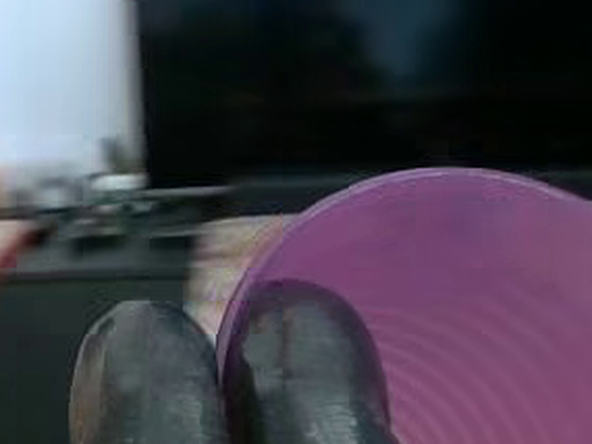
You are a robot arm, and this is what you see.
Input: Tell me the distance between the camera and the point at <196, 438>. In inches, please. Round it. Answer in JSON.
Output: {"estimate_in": 3}
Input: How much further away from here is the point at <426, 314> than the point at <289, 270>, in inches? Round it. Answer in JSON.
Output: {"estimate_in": 1}
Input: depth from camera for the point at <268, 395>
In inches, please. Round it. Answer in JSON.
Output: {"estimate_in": 3}
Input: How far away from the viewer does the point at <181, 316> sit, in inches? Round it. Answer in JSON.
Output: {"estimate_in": 4}
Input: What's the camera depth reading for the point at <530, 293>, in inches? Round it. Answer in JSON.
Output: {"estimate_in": 5}
